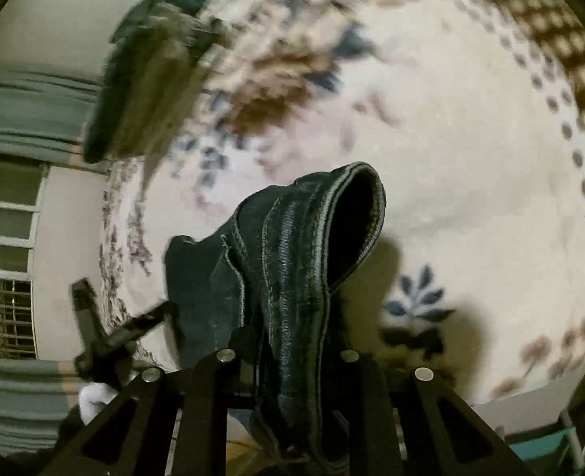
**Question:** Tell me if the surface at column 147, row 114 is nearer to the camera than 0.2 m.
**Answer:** Nope

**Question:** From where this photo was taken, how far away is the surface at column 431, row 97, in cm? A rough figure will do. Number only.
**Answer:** 14

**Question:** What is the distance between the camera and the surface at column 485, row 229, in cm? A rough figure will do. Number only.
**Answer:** 12

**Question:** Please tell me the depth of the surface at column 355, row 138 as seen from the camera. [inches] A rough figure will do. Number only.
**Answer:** 7

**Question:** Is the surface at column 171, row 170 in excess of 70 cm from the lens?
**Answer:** Nope

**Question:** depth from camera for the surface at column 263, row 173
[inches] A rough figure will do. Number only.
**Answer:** 9

